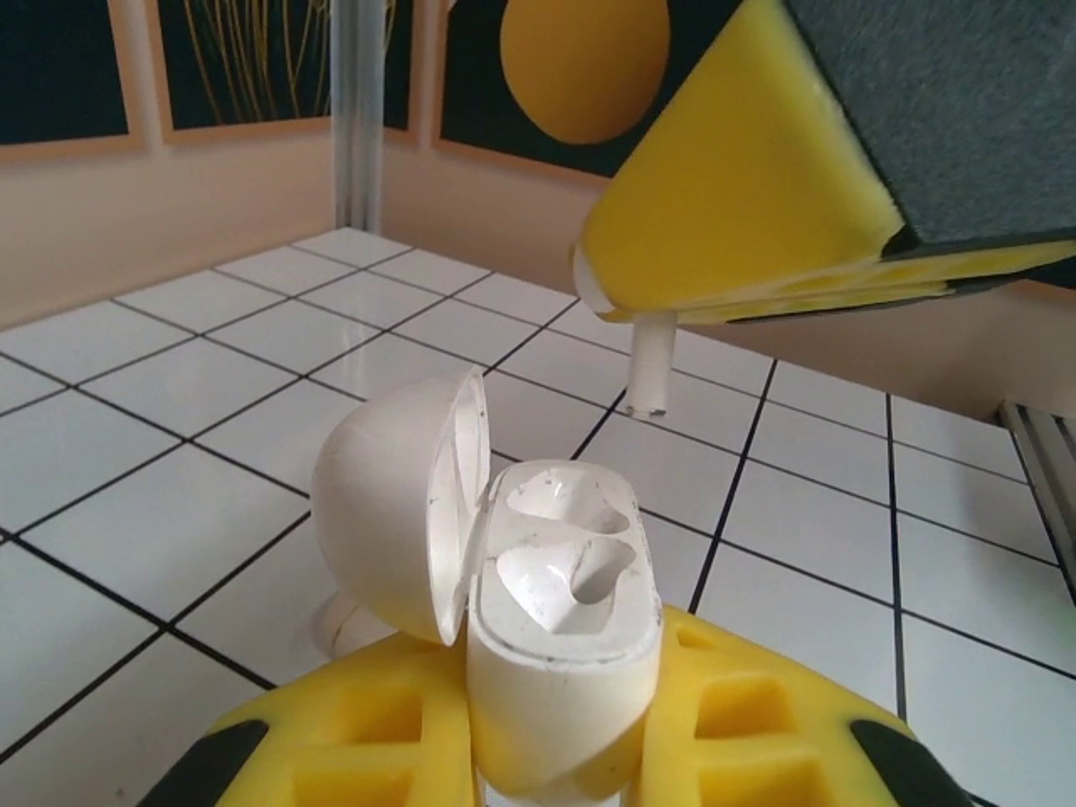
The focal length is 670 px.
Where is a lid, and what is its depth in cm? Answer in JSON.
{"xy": [400, 474], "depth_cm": 6.3}
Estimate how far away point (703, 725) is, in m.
0.07
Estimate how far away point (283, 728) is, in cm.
6.1
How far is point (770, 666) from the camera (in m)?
0.07
